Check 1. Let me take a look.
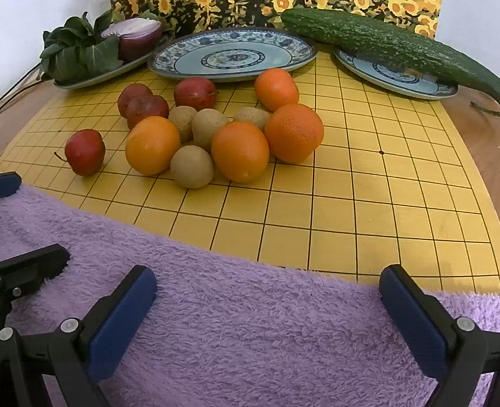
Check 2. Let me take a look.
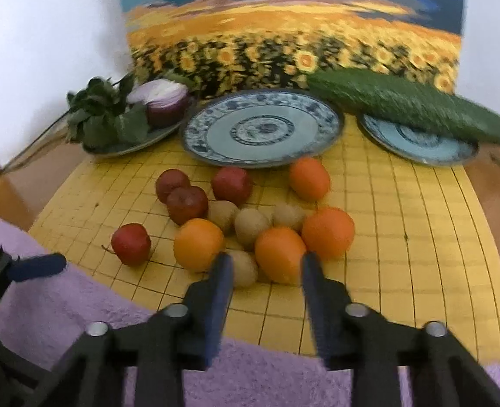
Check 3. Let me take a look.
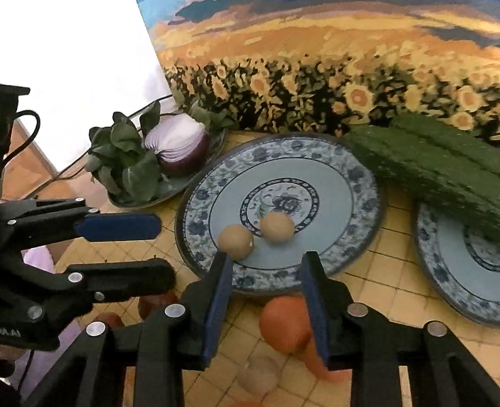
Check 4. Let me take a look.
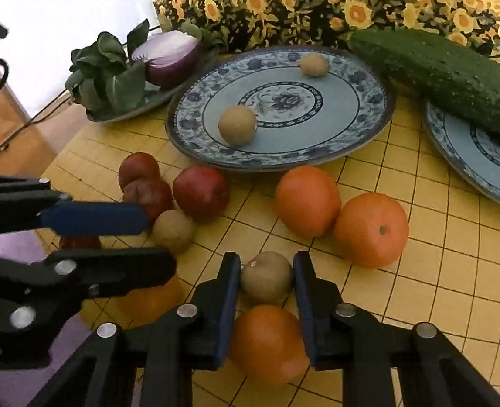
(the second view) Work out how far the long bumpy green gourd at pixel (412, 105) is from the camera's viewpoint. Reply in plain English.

Looking through the camera, the long bumpy green gourd at pixel (412, 105) is about 22.2 cm away.

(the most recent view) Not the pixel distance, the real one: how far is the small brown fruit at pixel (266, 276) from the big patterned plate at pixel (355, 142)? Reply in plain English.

Measured in 3D, the distance from the small brown fruit at pixel (266, 276) to the big patterned plate at pixel (355, 142) is 8.9 cm.

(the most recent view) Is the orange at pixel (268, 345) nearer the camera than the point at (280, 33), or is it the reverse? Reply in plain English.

Looking at the orange at pixel (268, 345) and the point at (280, 33), what sits nearer the lens is the orange at pixel (268, 345).

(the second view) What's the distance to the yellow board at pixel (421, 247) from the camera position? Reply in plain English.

Measured from the camera, the yellow board at pixel (421, 247) is 16.4 cm away.

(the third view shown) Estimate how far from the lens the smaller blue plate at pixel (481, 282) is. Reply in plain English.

Along the camera's viewing axis, the smaller blue plate at pixel (481, 282) is 12.4 cm out.

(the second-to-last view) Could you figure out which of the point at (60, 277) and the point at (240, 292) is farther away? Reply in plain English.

Comparing the point at (60, 277) with the point at (240, 292), the object at greater depth is the point at (240, 292).

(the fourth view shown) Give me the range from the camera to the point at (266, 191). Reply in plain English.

The camera sees the point at (266, 191) at a depth of 16.2 cm.

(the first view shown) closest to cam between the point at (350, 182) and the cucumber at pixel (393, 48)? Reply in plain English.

Depth-wise, of the point at (350, 182) and the cucumber at pixel (393, 48), the nearer is the point at (350, 182).

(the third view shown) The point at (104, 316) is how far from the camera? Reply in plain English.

The point at (104, 316) is at a depth of 17.7 cm.

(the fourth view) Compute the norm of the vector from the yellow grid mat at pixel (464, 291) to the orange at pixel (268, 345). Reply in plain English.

Taking depth into account, the yellow grid mat at pixel (464, 291) and the orange at pixel (268, 345) are 10.0 cm apart.

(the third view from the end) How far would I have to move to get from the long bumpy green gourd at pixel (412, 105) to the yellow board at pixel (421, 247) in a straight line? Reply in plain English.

From the long bumpy green gourd at pixel (412, 105) to the yellow board at pixel (421, 247) it is 14.8 cm.

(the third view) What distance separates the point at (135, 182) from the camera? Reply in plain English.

The distance from the camera to the point at (135, 182) comes out to 26.1 cm.

